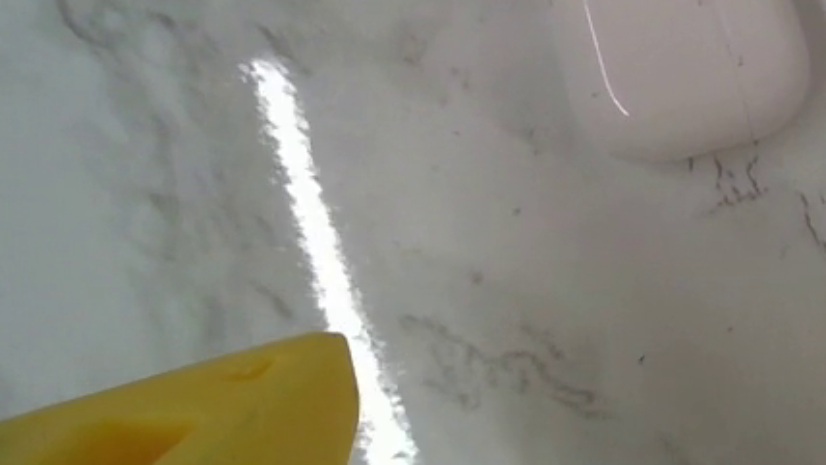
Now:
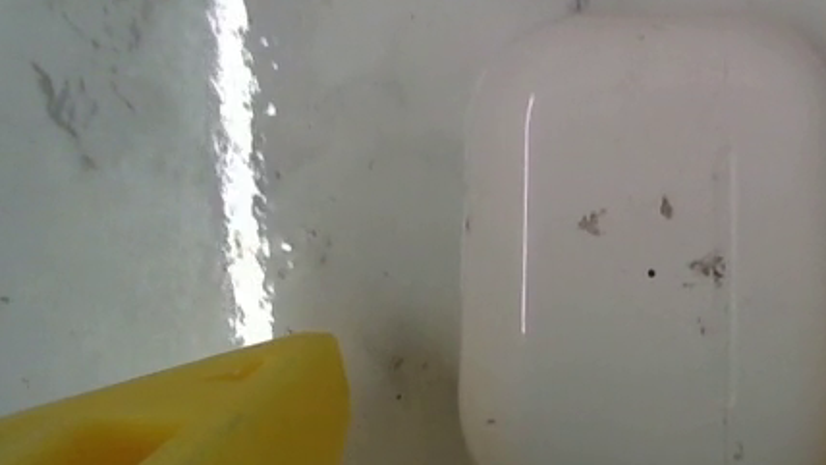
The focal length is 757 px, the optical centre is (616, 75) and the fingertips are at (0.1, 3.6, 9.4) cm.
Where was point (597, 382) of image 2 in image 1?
[648, 50]
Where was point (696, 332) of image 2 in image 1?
[696, 5]
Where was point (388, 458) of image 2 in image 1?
[540, 189]
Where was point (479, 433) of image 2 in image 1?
[588, 108]
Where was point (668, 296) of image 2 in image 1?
out of view
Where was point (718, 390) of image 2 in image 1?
[718, 30]
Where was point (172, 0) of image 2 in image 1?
out of view
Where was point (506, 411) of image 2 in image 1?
[601, 89]
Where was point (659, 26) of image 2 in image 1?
out of view
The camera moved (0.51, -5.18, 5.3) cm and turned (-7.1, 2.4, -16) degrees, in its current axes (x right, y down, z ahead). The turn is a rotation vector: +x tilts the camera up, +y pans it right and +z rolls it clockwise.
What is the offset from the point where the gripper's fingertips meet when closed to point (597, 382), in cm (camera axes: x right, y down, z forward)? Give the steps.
Same point in image 1: (648, 50)
Lens distortion: small
Corrected for the turn = (648, 50) rotated by (7.1, -2.4, 16) degrees = (636, -38)
Parallax in y = -38 - 382 = -420 px
Pixels from centre = -38 - 75 = -113 px
Depth = (focal length × move down - pixels from centre × move ahead) / parallax = (757 × (-5.18) - (-113) × 5.3) / (-420) = (-3921.26 - (-598.9)) / (-420) = -3322.36 / (-420) = 7.9 cm
Right of the camera = (x - centre x) × depth / focal length = (597 - 616) × 7.9 / 757 = -0.2 cm
Down from the camera = (y - centre y) × depth / focal length = (382 - 75) × 7.9 / 757 = 3.2 cm
From the fingertips = (right, down, depth) - fingertips = (-0.2, 3.2, 7.9) - (0.1, 3.6, 9.4) = (-0.3, -0.4, -1.5) cm
Is that point where the fingertips would close? yes
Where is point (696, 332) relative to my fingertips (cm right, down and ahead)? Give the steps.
Same point in image 1: (696, 5)
Lens distortion: small
Corrected for the turn = (696, 5) rotated by (7.1, -2.4, 16) degrees = (695, -69)
Parallax in y = -69 - 332 = -401 px
Pixels from centre = -69 - 75 = -144 px
Depth = (focal length × move down - pixels from centre × move ahead) / parallax = (757 × (-5.18) - (-144) × 5.3) / (-401) = (-3921.26 - (-763.2)) / (-401) = -3158.06 / (-401) = 7.9 cm
Right of the camera = (x - centre x) × depth / focal length = (696 - 616) × 7.9 / 757 = 0.8 cm
Down from the camera = (y - centre y) × depth / focal length = (332 - 75) × 7.9 / 757 = 2.7 cm
From the fingertips = (right, down, depth) - fingertips = (0.8, 2.7, 7.9) - (0.1, 3.6, 9.4) = (0.7, -0.9, -1.5) cm
Is that point where the fingertips would close? maybe
